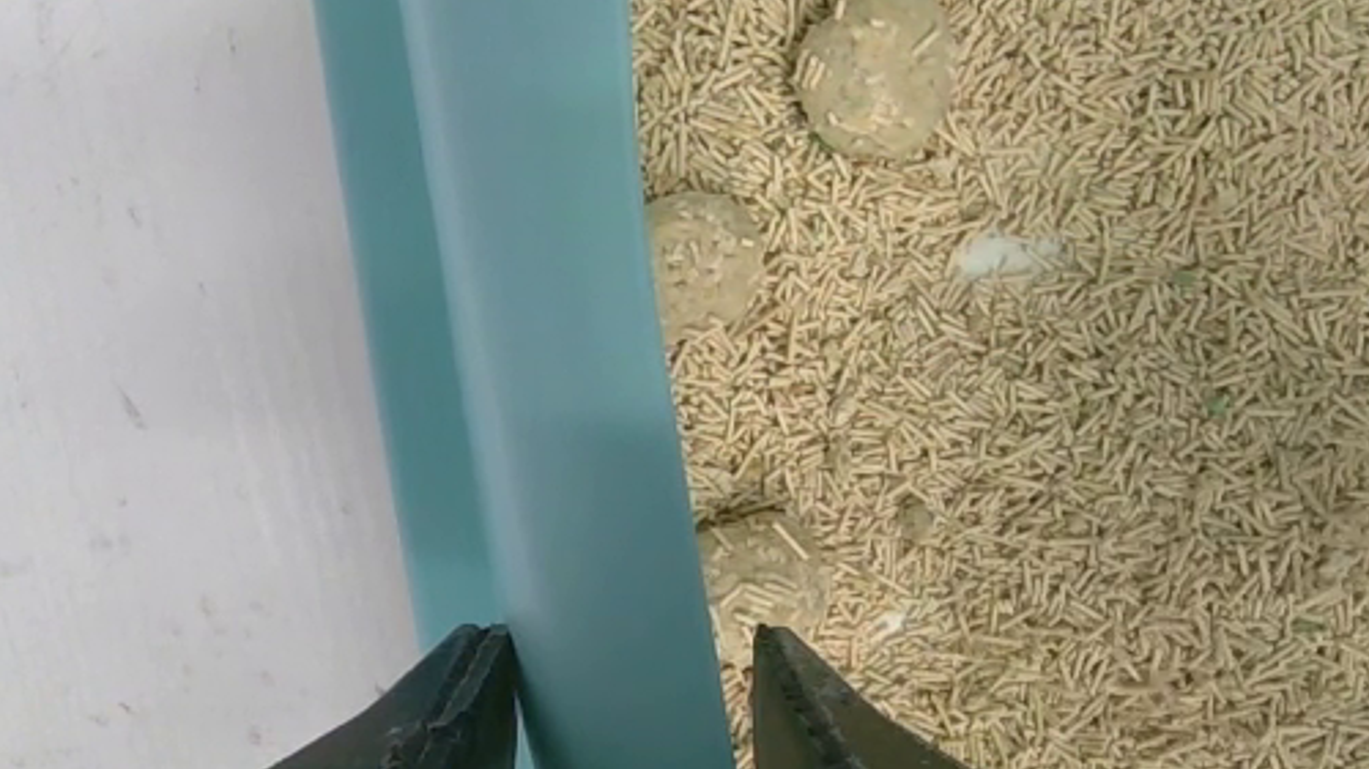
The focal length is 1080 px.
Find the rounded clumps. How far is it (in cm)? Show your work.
Position in the image: (872, 64)
Endpoints: (806, 33), (948, 104)
Apparent size = √((948 - 806)² + (104 - 33)²) = 159 px
True size ≈ 3.2 cm
Distance from the camera = focal length · true size / apparent size = 1080 · 3.2 / 159 = 21.7 cm
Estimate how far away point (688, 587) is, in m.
0.10
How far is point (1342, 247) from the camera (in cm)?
23.2
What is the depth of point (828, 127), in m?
0.21
